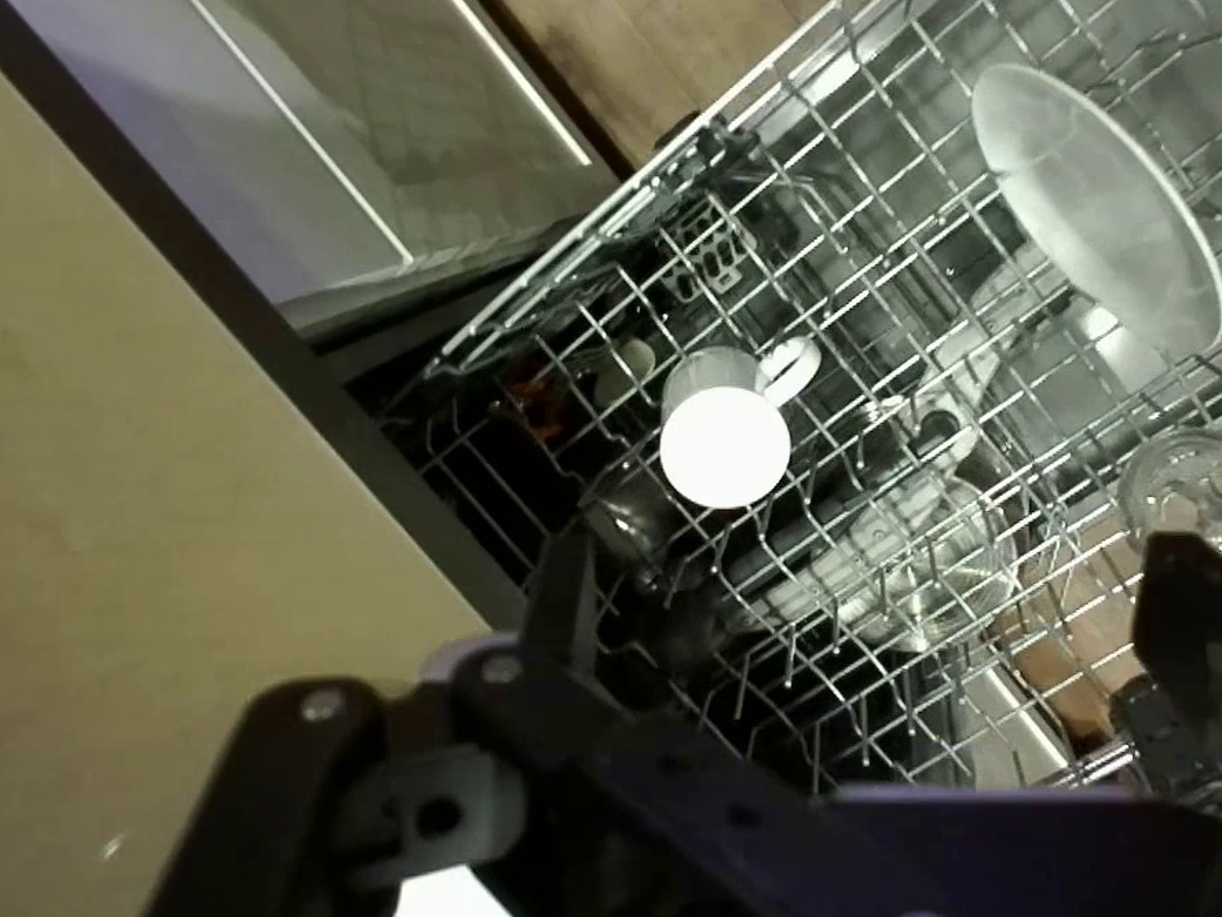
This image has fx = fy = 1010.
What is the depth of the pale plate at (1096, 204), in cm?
54.9
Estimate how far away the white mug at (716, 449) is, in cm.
67.3
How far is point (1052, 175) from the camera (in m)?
0.579
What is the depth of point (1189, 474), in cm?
55.4
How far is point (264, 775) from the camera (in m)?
0.097
